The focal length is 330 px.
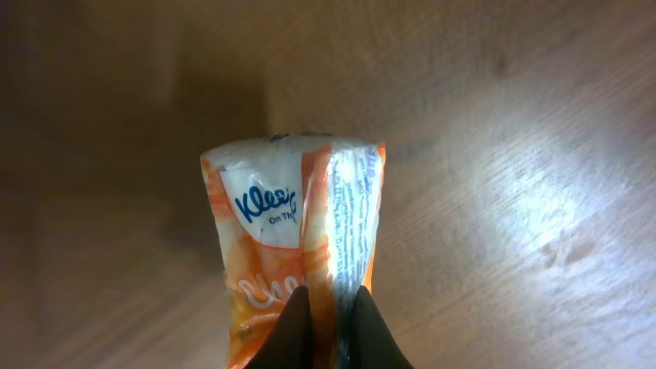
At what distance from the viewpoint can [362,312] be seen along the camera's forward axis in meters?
0.07

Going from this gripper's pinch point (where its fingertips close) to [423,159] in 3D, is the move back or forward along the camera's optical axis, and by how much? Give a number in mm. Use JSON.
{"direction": "forward", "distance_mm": 45}

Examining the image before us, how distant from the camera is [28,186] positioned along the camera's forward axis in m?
0.14

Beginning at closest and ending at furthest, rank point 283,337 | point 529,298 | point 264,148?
point 283,337, point 264,148, point 529,298

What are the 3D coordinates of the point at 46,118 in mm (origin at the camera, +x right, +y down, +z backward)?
(-111, -26, -132)

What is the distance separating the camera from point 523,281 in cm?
15.9

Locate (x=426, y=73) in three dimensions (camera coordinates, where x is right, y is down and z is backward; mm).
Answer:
(40, -43, -130)

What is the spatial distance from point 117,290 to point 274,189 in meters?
0.12

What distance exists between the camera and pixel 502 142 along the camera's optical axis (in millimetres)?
138

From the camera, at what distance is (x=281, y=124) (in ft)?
0.44

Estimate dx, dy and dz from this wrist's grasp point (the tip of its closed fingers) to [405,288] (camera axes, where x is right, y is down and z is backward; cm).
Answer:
(3.8, 1.5, -6.3)

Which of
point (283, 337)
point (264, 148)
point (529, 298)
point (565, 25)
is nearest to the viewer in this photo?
point (283, 337)

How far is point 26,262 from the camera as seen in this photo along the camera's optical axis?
0.15 meters

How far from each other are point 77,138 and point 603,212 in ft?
0.75

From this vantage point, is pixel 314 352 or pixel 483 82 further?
pixel 483 82

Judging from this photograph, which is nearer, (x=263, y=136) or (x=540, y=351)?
(x=263, y=136)

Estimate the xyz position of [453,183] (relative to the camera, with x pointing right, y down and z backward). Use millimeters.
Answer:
(55, 0, -143)

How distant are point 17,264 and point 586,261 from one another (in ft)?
0.86

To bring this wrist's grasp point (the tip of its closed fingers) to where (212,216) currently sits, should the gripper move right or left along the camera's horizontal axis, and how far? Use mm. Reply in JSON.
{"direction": "left", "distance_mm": 49}

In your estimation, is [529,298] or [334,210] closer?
[334,210]

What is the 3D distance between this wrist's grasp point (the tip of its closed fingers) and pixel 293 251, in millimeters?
18

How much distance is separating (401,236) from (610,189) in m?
0.09

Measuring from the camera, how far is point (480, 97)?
0.436ft

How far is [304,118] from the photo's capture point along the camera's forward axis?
134mm

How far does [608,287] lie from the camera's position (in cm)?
16.0

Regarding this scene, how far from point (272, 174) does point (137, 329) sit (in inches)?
5.03

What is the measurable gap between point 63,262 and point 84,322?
0.107 feet
